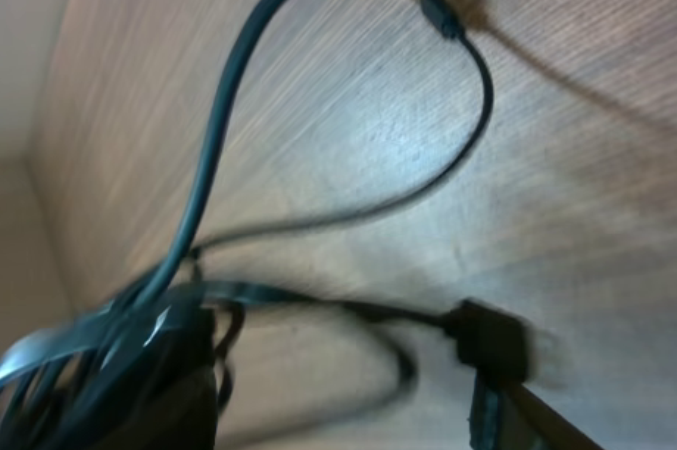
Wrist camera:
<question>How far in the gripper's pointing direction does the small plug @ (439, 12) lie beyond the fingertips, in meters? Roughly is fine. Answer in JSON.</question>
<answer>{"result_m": 0.14}</answer>
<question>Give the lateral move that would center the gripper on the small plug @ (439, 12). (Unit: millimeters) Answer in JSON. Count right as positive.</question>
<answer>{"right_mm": 35}</answer>
